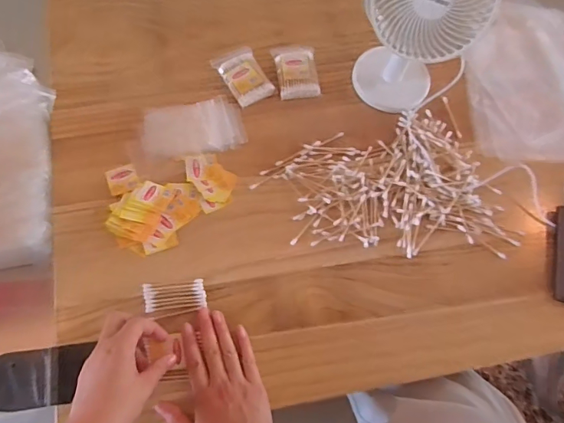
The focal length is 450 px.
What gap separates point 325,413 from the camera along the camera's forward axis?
0.901m

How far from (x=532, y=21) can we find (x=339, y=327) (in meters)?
0.593

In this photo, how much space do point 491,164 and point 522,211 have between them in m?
0.079

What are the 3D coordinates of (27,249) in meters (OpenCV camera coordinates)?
(-0.309, 0.046, 0.524)

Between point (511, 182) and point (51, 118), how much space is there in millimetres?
642

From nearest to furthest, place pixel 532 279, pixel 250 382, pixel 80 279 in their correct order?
pixel 250 382 → pixel 80 279 → pixel 532 279

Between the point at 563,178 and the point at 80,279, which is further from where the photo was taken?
the point at 563,178

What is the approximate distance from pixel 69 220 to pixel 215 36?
0.346 metres

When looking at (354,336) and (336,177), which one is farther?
(336,177)

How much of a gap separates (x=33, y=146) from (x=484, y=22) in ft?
1.949

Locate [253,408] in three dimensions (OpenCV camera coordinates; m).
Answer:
(-0.032, 0.210, 0.479)

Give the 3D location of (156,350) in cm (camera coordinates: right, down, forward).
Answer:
(-14.8, 16.3, 51.9)

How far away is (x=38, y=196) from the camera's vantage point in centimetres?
54.5

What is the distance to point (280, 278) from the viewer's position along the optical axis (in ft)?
1.822

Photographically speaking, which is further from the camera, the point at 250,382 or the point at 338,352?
the point at 338,352

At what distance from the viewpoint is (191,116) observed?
62.0cm

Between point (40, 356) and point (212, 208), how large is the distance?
265mm

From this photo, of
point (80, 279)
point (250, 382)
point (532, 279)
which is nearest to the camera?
point (250, 382)

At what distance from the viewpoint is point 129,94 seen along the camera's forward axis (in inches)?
25.21

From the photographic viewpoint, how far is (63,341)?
51.5cm

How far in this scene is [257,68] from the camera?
660 millimetres

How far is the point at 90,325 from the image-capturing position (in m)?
0.535

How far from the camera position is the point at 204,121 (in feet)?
2.029
